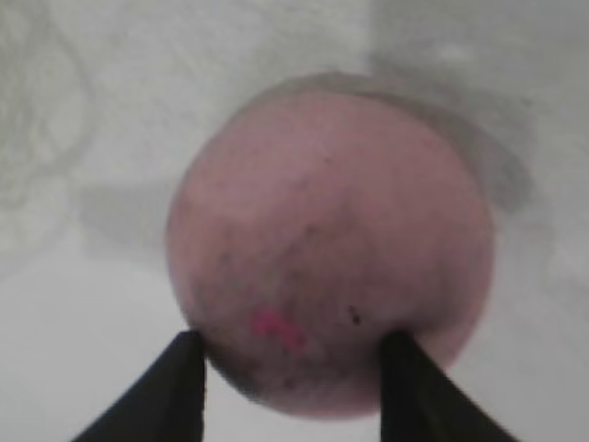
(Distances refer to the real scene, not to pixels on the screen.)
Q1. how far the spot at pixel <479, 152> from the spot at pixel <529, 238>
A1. Best guess: 0.023 m.

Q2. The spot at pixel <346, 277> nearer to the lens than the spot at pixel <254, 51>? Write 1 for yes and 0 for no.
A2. 1

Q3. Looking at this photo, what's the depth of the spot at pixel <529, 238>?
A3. Looks like 0.146 m.

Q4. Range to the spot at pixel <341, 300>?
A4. Its depth is about 0.119 m.

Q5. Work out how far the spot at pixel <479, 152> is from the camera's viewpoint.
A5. 0.140 m, roughly.

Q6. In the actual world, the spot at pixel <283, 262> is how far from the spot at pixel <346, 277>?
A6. That's roughly 0.012 m.

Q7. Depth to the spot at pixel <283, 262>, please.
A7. 0.119 m.

